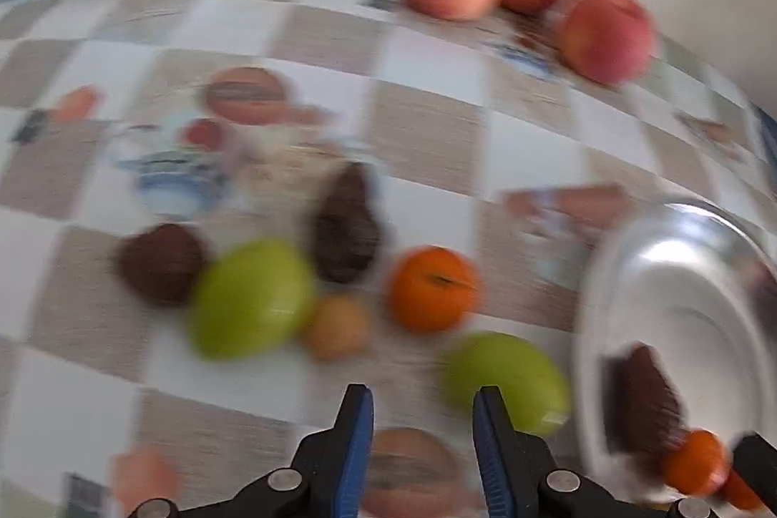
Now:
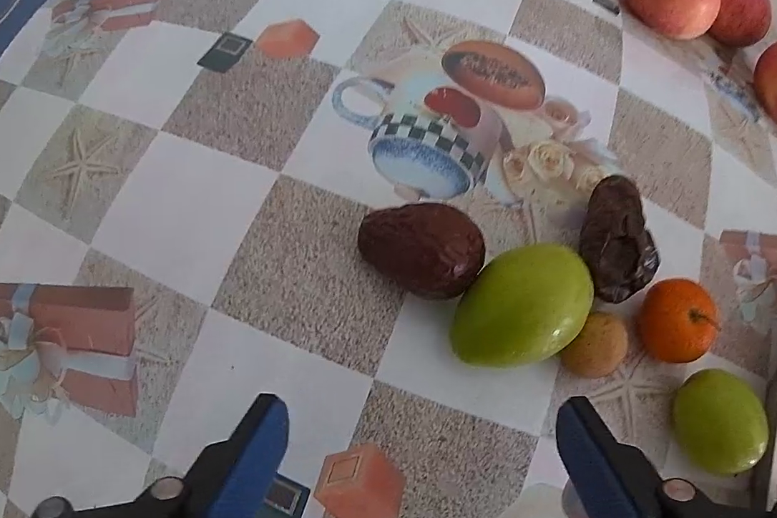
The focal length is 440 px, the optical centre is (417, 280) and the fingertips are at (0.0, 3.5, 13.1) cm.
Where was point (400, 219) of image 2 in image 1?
[136, 243]
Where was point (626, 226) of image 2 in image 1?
[332, 207]
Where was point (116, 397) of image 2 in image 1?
out of view
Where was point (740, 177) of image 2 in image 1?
[525, 137]
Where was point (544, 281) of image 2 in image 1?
[245, 275]
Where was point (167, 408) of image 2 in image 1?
[4, 431]
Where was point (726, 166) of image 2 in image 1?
[505, 129]
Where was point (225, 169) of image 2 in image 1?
[28, 228]
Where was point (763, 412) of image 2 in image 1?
[557, 367]
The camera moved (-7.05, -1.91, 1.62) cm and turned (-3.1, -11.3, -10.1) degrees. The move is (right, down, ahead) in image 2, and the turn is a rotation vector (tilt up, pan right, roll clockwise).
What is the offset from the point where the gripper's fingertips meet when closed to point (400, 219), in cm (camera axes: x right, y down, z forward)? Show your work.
Same point in image 1: (136, 243)
Lens distortion: too large to triangulate
Estimated depth ≈ 14.9 cm
Right of the camera = (x - centre x) * depth / focal length = (400 - 417) * 14.9 / 440 = -0.6 cm
Down from the camera = (y - centre y) * depth / focal length = (219 - 280) * 14.9 / 440 = -2.1 cm
Offset = (right, down, depth) - fingertips = (-0.6, -2.1, 14.9) - (0.0, 3.5, 13.1) = (-0.6, -5.6, 1.8) cm
Between the fingers? no
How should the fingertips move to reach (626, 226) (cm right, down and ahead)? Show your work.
Same point in image 1: (332, 207)
Lens distortion: too large to triangulate
Estimated depth ≈ 15.1 cm
Right of the camera ≈ 7.8 cm
Down from the camera ≈ -2.0 cm
Offset = (right, down, depth) - fingertips = (7.8, -2.0, 15.1) - (0.0, 3.5, 13.1) = (7.8, -5.5, 2.0) cm
Between the fingers? no
